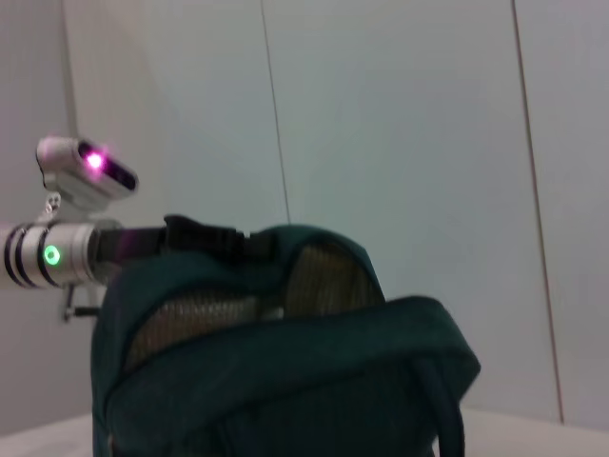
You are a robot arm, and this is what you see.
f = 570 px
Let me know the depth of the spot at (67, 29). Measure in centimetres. The depth is 134.8 cm.
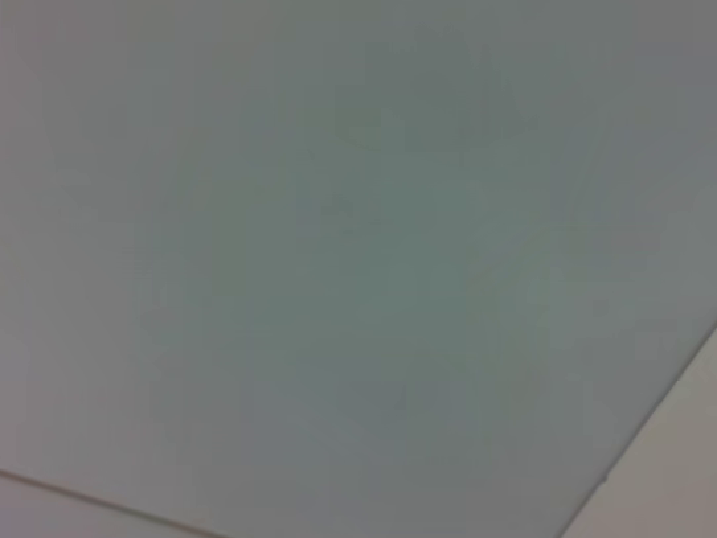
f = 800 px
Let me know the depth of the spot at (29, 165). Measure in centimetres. The depth is 32.5 cm.
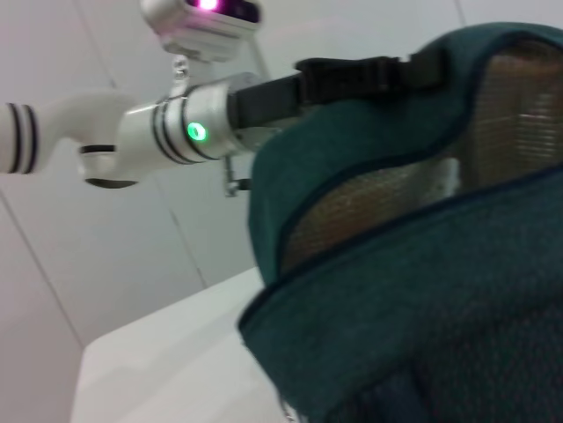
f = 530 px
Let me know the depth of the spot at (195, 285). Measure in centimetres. The depth is 138.6 cm.
